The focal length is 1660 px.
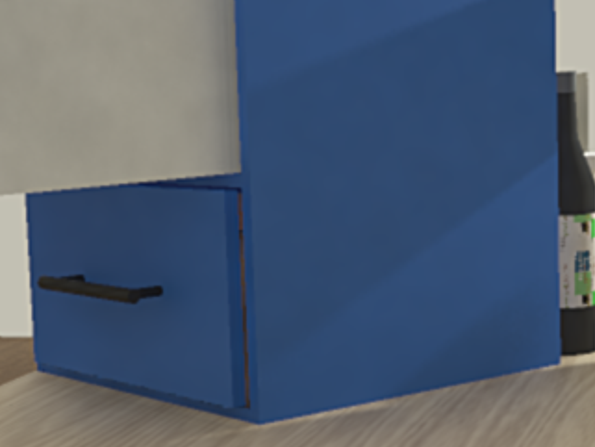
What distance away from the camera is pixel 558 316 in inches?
53.28

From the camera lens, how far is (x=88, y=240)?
1292mm

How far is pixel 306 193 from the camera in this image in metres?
1.179

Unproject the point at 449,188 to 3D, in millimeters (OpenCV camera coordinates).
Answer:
(113, -26, 1268)

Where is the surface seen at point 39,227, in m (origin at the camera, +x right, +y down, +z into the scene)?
(-0.210, 0.003, 1.347)

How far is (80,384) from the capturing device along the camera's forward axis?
133.0cm

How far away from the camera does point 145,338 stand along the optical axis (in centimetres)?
124.3

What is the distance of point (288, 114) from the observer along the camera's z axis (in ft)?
3.821

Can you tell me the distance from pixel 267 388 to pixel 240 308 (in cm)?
5.9

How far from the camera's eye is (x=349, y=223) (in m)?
1.206

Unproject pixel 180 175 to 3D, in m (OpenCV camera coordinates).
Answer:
(-0.079, -0.033, 1.129)

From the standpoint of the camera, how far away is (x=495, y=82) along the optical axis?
1.293 metres

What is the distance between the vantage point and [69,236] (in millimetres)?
1313
